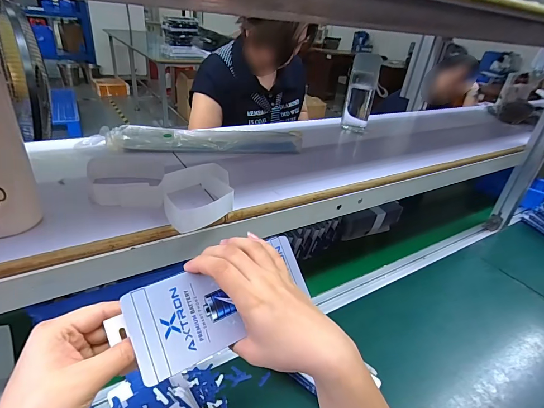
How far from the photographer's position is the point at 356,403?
26.7 cm

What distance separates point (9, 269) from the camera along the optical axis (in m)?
0.292

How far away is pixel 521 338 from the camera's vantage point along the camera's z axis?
0.568m

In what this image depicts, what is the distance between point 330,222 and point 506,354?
371mm

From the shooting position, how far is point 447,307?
1.980 ft

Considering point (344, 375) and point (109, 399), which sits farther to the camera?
point (109, 399)

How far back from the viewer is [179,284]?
0.961 ft

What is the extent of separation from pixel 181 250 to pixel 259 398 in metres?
0.229

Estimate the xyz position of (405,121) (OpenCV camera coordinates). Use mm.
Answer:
(426, -263, 1043)

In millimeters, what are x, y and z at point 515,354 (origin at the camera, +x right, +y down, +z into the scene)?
(406, 250, 545)

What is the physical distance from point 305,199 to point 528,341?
0.477 metres

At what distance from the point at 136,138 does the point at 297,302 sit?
0.385 m

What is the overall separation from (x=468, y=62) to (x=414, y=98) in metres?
0.669

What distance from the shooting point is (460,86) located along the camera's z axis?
153.6cm

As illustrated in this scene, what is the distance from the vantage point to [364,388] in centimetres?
27.9

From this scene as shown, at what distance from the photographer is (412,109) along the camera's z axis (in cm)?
103.1

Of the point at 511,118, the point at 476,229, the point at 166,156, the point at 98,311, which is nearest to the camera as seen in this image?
the point at 98,311

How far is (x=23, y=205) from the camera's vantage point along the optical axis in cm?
32.0

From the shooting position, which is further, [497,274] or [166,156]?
[497,274]

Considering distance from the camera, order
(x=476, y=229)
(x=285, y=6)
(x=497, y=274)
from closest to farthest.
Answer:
(x=285, y=6)
(x=497, y=274)
(x=476, y=229)

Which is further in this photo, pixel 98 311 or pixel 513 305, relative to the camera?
pixel 513 305

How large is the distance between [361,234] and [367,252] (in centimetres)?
7.5

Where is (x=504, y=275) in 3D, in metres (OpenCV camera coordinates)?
(0.501, 0.155, 0.704)
